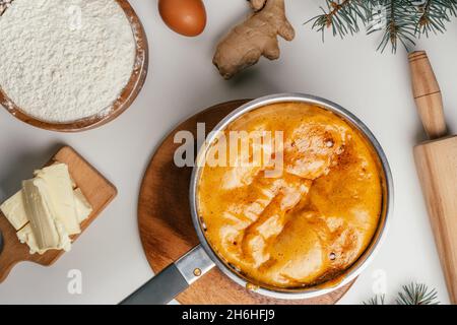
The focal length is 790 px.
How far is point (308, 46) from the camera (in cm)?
86.9
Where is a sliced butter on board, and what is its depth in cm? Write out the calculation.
Location: (44, 216)
Opposite edges: (28, 180), (57, 249)
Span in pixels = √((57 - 28)² + (249 - 180)²) = 75 px
Real span ≈ 7.7 cm
Depth = focal length · real span / span in pixels = 790 · 7.7 / 75 = 81.1 cm
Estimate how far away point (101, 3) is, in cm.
85.0
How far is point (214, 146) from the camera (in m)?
0.742
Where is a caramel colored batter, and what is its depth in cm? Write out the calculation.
Location: (295, 200)
Opposite edges: (234, 265), (360, 133)
Span in pixels = √((360 - 234)² + (265 - 133)²) = 182 px
Real span ≈ 17.1 cm
Depth = focal length · real span / span in pixels = 790 · 17.1 / 182 = 74.2 cm
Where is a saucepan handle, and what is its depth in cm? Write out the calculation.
Location: (173, 279)
Opposite edges: (121, 304), (208, 256)
Span in pixels = √((208 - 121)² + (304 - 256)²) = 99 px
Real span ≈ 9.3 cm
Depth = focal length · real span / span in pixels = 790 · 9.3 / 99 = 74.2 cm
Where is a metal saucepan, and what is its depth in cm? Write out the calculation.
Location: (210, 258)
Opposite edges: (121, 303), (377, 142)
Span in pixels = √((377 - 121)² + (303 - 142)²) = 302 px
Real span ≈ 28.2 cm
Depth = focal length · real span / span in pixels = 790 · 28.2 / 302 = 73.8 cm
